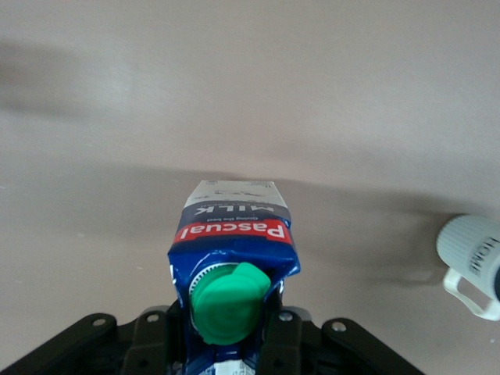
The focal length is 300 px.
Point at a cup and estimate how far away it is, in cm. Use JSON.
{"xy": [467, 245], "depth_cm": 35.2}
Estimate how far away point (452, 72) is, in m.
0.356
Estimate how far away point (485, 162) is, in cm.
38.3
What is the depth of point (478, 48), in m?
0.351
